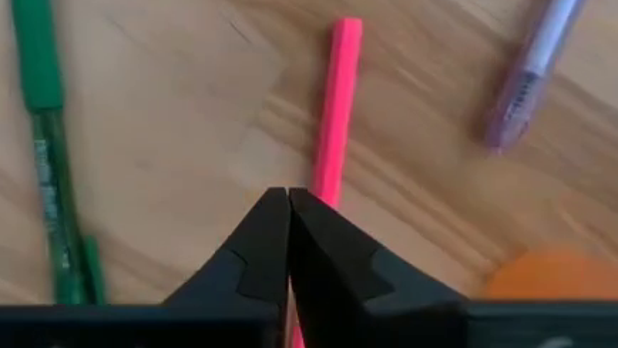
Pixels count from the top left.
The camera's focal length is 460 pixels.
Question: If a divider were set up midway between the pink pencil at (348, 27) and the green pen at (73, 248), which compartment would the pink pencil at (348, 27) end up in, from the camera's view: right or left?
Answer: Right.

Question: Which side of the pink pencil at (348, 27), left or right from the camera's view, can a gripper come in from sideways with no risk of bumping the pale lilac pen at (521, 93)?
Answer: Left.

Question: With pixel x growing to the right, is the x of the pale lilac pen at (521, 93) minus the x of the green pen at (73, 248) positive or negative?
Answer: Positive.

